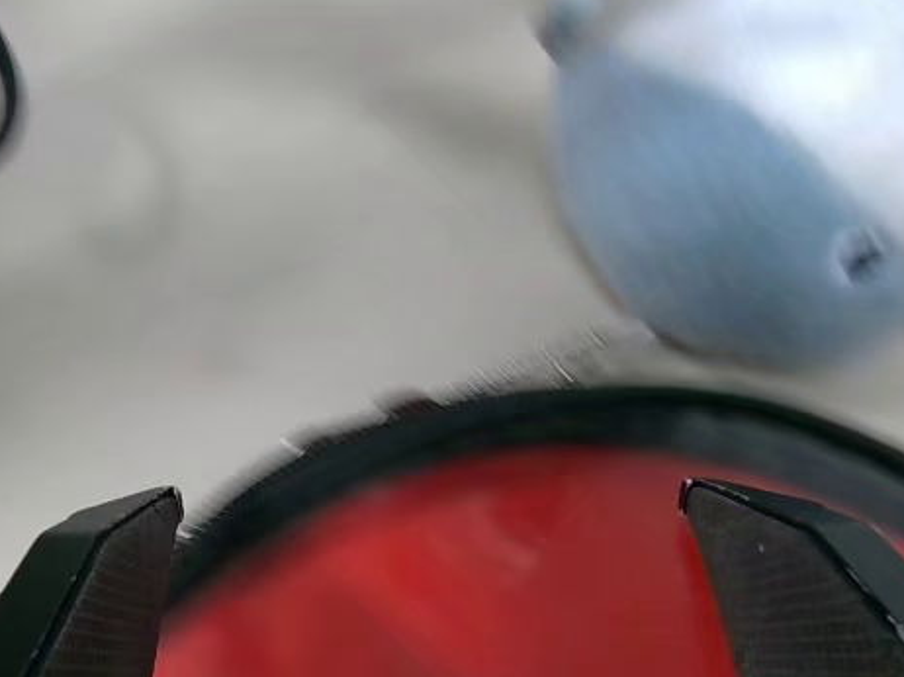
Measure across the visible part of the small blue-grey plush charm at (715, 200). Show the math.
Actual size ≈ 4.5 cm
Endpoints: (636, 316), (770, 123)
Size in the image = √((770 - 636)² + (316 - 123)²) = 235 px
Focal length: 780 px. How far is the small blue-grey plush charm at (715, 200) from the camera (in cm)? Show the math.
Distance from the camera = focal length × actual size / size in the image = 780 × 4.5 / 235 = 14.9 cm
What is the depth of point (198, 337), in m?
0.20
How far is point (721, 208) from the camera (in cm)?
14.5
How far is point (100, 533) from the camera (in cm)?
7.9
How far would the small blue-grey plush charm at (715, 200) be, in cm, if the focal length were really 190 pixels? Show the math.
Distance from the camera = focal length × actual size / size in the image = 190 × 4.5 / 235 = 3.6 cm
